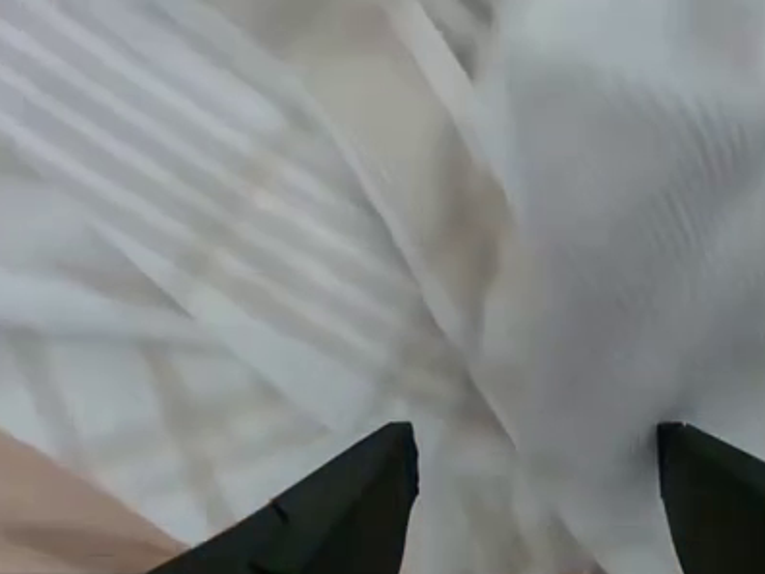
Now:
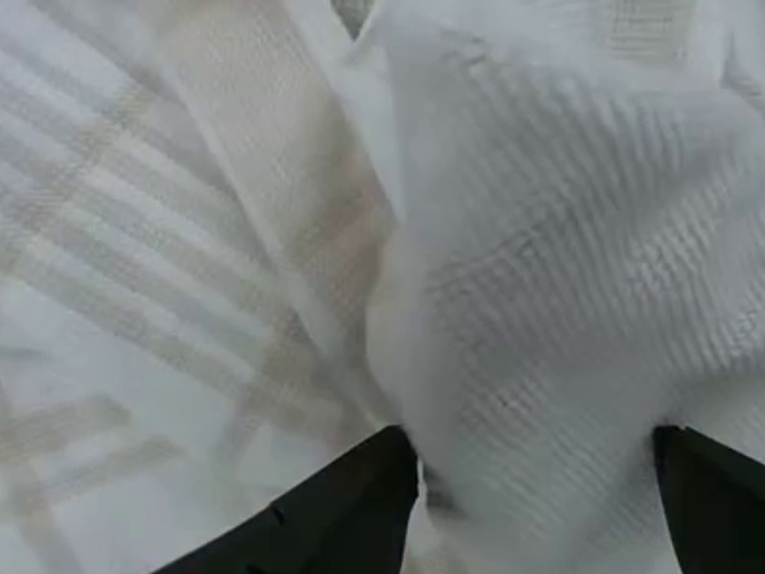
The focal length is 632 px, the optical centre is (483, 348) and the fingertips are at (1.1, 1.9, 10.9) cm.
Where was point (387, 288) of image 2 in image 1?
[506, 277]
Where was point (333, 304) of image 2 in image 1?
[457, 298]
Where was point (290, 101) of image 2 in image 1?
[421, 131]
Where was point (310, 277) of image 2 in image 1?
[438, 274]
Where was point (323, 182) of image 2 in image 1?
[449, 195]
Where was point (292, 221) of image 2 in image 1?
[424, 229]
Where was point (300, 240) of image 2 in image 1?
[430, 244]
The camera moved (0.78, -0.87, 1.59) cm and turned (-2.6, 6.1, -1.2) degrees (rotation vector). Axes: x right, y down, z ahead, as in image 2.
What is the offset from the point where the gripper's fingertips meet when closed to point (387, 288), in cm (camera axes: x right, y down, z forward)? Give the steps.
Match in image 1: (506, 277)
Lens distortion: small
Without the rotation = (506, 277) rotated by (2.6, -6.1, 1.2) degrees = (440, 247)
Parallax in x = 440 - 387 = 53 px
Pixels from centre = 440 - 483 = -43 px
Depth = (focal length * move right - pixels from centre * move ahead) / parallax = (632 * 0.78 - (-43) * 1.59) / 53 = (492.96 - (-68.37)) / 53 = 561.33 / 53 = 10.6 cm
Right of the camera = (x - centre x) * depth / focal length = (387 - 483) * 10.6 / 632 = -1.6 cm
Down from the camera = (y - centre y) * depth / focal length = (288 - 348) * 10.6 / 632 = -1.0 cm
From the fingertips = (right, down, depth) - fingertips = (-1.6, -1.0, 10.6) - (1.1, 1.9, 10.9) = (-2.7, -2.9, -0.3) cm
Between the fingers? no
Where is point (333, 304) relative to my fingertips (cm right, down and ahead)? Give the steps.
Match in image 1: (457, 298)
Lens distortion: small
Without the rotation = (457, 298) rotated by (2.6, -6.1, 1.2) degrees = (390, 267)
Parallax in x = 390 - 333 = 57 px
Pixels from centre = 390 - 483 = -93 px
Depth = (focal length * move right - pixels from centre * move ahead) / parallax = (632 * 0.78 - (-93) * 1.59) / 57 = (492.96 - (-147.87)) / 57 = 640.83 / 57 = 11.2 cm
Right of the camera = (x - centre x) * depth / focal length = (333 - 483) * 11.2 / 632 = -2.7 cm
Down from the camera = (y - centre y) * depth / focal length = (304 - 348) * 11.2 / 632 = -0.8 cm
From the fingertips = (right, down, depth) - fingertips = (-2.7, -0.8, 11.2) - (1.1, 1.9, 10.9) = (-3.8, -2.7, 0.3) cm
Between the fingers? no
